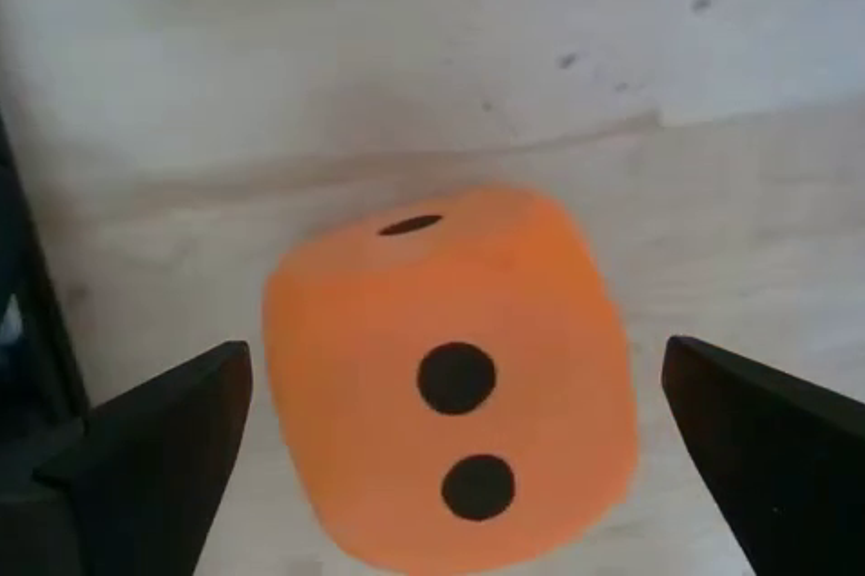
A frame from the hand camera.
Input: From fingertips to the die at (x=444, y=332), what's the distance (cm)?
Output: roughly 1.9 centimetres
